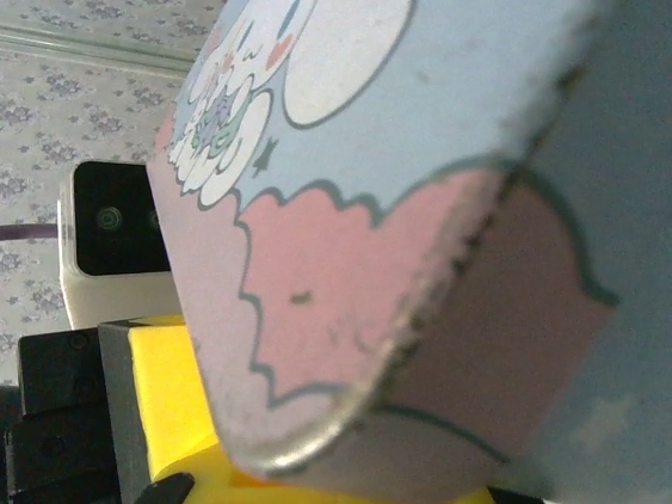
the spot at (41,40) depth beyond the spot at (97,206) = 56.5 cm.
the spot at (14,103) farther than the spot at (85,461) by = 57.3 cm.
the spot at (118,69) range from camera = 78.6 cm.
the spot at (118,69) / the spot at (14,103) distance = 16.8 cm.
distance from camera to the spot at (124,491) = 12.0 cm.
